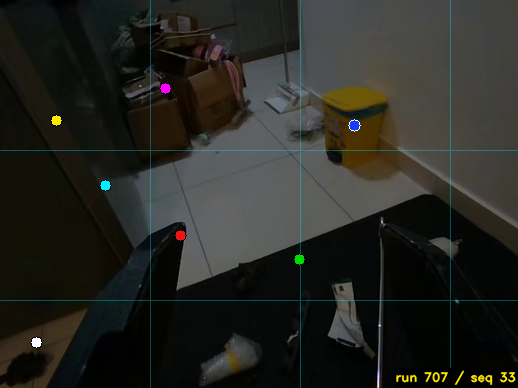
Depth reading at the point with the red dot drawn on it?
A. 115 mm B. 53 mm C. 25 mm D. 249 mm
A
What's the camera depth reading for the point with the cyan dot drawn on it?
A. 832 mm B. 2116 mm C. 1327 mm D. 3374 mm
A
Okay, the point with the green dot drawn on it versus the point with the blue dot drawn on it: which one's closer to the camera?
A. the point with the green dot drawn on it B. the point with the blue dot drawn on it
A
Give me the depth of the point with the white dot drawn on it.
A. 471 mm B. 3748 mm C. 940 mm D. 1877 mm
C
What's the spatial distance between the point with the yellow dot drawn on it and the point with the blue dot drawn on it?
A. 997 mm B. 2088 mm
A
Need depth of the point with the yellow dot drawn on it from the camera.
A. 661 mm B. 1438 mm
A
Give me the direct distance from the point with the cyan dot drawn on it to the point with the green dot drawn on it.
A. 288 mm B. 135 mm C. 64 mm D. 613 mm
D
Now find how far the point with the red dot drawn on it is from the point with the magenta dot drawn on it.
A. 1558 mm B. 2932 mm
A
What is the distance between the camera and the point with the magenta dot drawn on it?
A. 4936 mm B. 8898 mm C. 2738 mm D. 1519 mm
D
